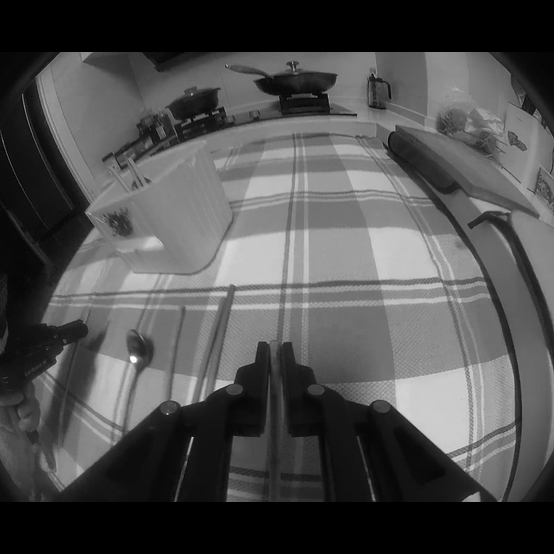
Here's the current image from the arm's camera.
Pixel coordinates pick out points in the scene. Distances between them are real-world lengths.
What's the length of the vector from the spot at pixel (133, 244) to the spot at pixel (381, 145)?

58.8cm

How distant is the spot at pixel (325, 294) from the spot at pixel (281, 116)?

64.6cm

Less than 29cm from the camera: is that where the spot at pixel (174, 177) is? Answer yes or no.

yes

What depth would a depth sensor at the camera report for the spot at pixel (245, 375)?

8.5cm

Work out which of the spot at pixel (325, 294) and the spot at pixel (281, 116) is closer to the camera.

the spot at pixel (325, 294)

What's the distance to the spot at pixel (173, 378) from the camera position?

17.3cm

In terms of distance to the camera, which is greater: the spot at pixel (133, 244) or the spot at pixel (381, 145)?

the spot at pixel (381, 145)

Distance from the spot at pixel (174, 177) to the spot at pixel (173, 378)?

19.0cm

